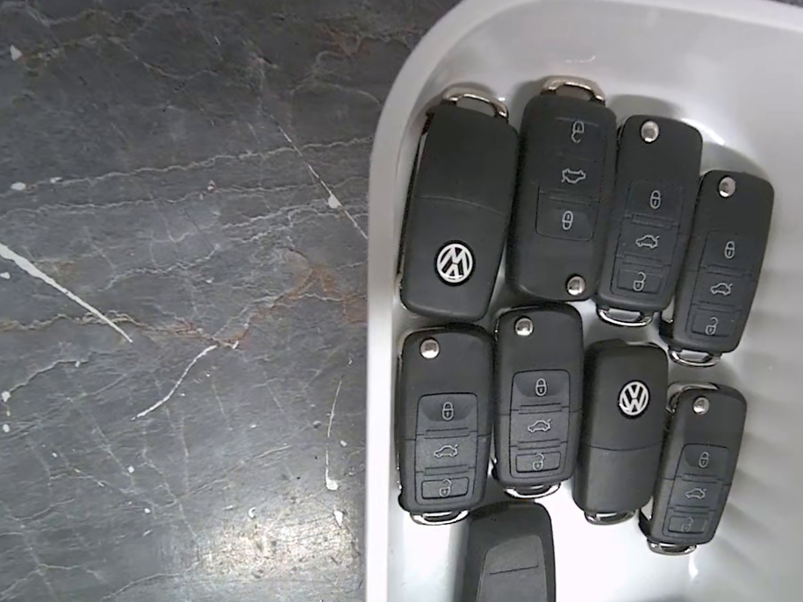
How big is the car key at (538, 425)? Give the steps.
Physical span ≈ 6.8 cm
Opposite edges: (538, 496), (540, 305)
Span in the image = sqrt((540 - 538)^2 + (496 - 305)^2) = 191 px
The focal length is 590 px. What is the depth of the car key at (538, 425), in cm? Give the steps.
Depth = focal length * physical span / span in the image = 590 * 6.8 / 191 = 21.0 cm
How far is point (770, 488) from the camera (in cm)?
22.9
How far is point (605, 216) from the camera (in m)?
0.200
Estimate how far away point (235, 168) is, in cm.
18.6
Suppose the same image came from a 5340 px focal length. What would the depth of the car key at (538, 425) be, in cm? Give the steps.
Depth = focal length * physical span / span in the image = 5340 * 6.8 / 191 = 190.1 cm
